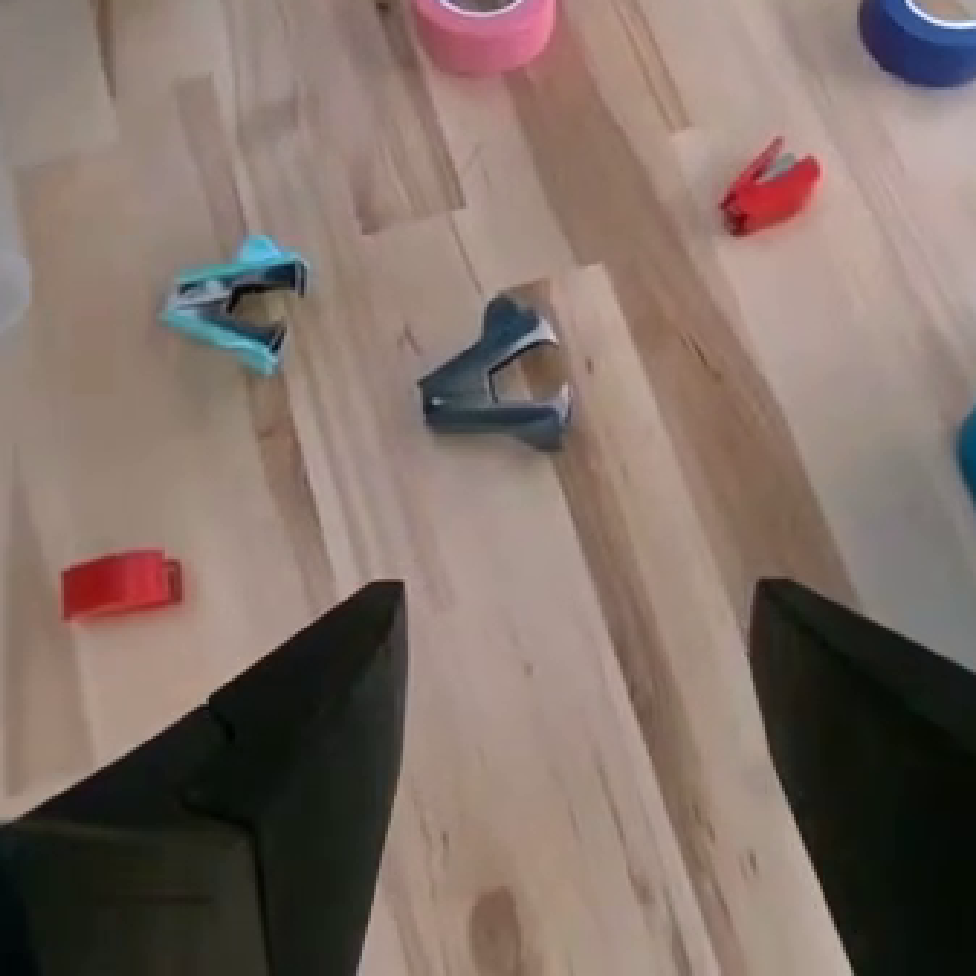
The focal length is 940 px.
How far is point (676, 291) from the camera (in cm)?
37.0
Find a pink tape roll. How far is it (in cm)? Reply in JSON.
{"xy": [476, 39], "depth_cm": 38.3}
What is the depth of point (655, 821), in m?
0.313
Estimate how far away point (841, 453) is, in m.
0.349
